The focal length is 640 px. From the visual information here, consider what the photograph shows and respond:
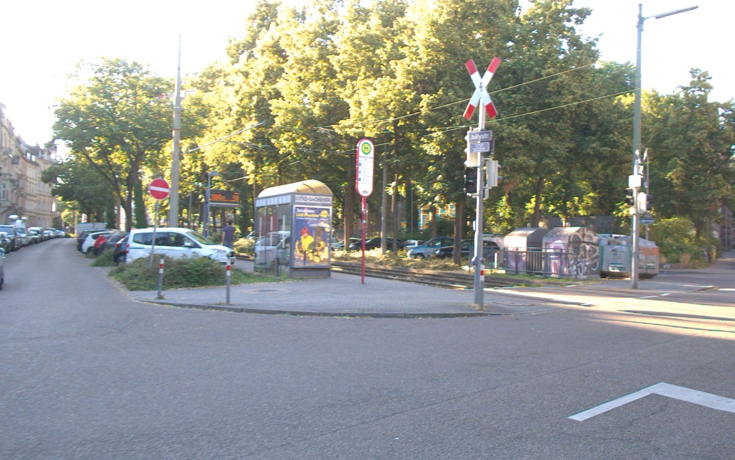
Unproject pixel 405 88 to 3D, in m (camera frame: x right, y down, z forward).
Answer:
(1.70, -5.99, 28.49)

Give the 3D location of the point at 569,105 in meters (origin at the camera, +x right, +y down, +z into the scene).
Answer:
(8.14, -4.75, 25.71)

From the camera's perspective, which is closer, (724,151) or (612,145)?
(612,145)

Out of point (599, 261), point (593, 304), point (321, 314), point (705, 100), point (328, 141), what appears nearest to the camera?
point (321, 314)

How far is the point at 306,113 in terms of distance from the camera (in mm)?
38102

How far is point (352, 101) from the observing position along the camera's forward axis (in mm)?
31449

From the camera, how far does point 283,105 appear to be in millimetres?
37742

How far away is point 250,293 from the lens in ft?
51.9

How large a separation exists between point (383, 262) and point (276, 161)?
19040 millimetres

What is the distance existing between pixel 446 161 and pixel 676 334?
66.7ft

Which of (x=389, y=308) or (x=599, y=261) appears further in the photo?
(x=599, y=261)

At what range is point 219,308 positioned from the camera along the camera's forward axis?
1246 cm

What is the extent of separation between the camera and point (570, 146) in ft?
98.3

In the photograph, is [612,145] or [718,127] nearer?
[612,145]

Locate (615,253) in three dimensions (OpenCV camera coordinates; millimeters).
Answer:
(9697, 886, 25035)

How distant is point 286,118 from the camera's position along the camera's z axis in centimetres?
3710

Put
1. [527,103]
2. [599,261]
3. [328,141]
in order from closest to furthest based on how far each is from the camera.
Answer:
[599,261]
[527,103]
[328,141]

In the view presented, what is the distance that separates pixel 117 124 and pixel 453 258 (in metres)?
22.9

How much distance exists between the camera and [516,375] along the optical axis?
22.7ft

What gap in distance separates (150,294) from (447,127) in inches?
641

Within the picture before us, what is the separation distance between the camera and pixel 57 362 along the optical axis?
719 centimetres

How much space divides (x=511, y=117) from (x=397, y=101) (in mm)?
4968

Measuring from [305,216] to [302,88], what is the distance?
65.0ft
